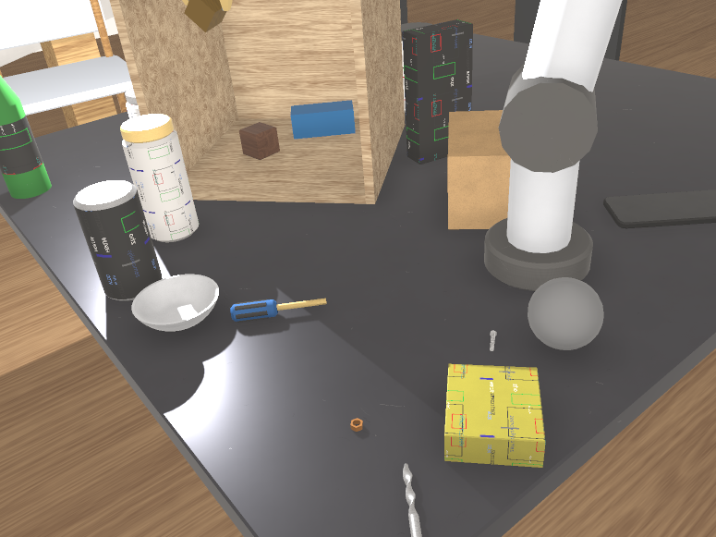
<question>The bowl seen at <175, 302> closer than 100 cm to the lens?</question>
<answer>Yes</answer>
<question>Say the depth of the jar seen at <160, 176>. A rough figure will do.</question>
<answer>Around 78 cm</answer>
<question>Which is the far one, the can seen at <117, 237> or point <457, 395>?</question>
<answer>The can seen at <117, 237></answer>
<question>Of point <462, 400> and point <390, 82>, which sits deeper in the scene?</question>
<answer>Point <390, 82></answer>
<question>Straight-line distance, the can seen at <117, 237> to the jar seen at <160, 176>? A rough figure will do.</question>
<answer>Around 13 cm</answer>
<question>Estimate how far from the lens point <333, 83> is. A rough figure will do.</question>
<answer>Around 110 cm</answer>
